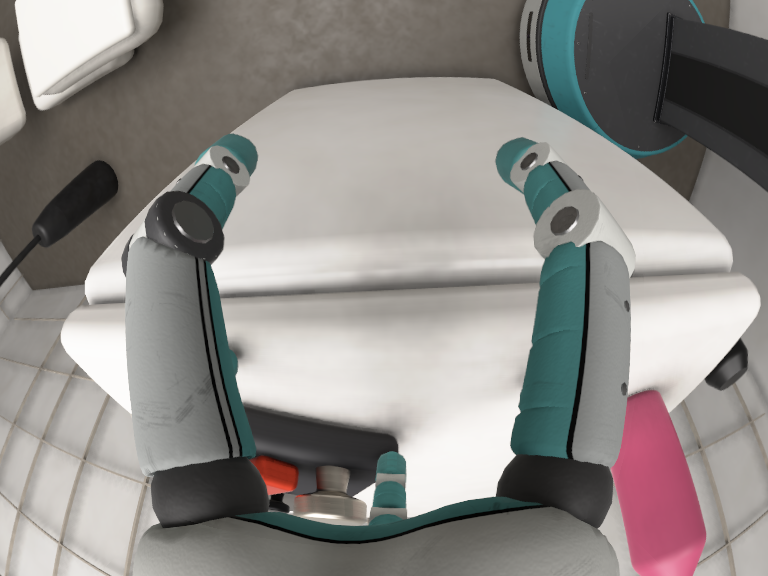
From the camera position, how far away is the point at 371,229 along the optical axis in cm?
20.6

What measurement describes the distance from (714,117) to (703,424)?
0.839 meters

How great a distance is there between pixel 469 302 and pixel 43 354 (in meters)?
1.894

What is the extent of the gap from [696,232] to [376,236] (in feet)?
0.884

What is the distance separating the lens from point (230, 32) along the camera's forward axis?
678 millimetres

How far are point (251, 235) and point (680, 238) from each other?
327 mm

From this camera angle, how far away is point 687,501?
12.6 cm

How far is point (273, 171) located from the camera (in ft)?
0.989

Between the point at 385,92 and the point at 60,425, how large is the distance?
59.00 inches

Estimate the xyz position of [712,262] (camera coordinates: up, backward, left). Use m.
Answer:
(0.021, -0.180, -0.276)

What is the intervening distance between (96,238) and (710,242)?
75.24 inches

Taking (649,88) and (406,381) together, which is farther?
(649,88)

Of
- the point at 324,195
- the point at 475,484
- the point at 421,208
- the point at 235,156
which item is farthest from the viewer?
the point at 475,484

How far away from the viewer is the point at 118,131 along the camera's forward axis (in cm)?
83.3

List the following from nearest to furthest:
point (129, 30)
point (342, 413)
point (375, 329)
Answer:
point (375, 329) → point (342, 413) → point (129, 30)

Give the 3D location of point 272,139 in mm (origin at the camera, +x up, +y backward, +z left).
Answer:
(199, -396, 149)

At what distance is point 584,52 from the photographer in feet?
1.678

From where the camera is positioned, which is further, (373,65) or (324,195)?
(373,65)

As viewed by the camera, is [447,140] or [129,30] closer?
[447,140]

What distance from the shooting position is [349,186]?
256mm

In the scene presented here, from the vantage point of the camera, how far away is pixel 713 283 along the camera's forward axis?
15.8 cm

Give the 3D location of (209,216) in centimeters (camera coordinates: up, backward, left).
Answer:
(1.5, -6.3, 3.7)

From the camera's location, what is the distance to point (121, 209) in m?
1.055
